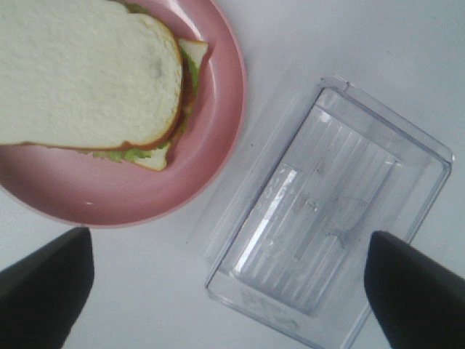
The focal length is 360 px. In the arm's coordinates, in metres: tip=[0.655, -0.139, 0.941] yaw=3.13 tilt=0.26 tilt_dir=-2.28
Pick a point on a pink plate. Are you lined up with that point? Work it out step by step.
Pink plate: at (73, 187)
Going straight down, the gripper lands at: (189, 159)
Gap right in the picture ≈ -0.092 m
Gap up in the picture ≈ -0.020 m
Picture right, in the arm's axes = (cos(yaw), sin(yaw)) = (cos(3.13), sin(3.13)) = (-1.000, 0.012)
Picture up, in the arm's axes = (-sin(yaw), cos(yaw)) = (-0.012, -1.000)
Move = gap right × picture right + gap up × picture up = -0.092 × (-1.000, 0.012) + (-0.020) × (-0.012, -1.000) = (0.092, 0.019) m
New position = tip + move = (0.655, -0.139) + (0.092, 0.019) = (0.747, -0.120) m
Distance to move = √(0.092² + 0.019²) = 0.094 m
Lined up (within 0.02 m)? 0.094 ≥ 0.02, so no
